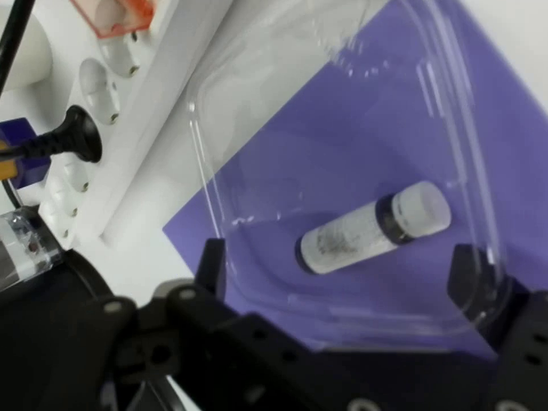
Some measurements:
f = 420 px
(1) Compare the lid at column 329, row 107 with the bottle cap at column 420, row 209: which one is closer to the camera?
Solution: the bottle cap
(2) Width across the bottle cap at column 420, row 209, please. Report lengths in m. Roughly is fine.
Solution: 0.02 meters
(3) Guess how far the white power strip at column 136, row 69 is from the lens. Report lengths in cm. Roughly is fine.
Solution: 23 centimeters
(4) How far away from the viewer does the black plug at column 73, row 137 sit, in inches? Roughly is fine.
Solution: 11 inches
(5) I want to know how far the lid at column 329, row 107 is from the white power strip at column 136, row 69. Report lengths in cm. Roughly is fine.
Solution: 11 centimeters
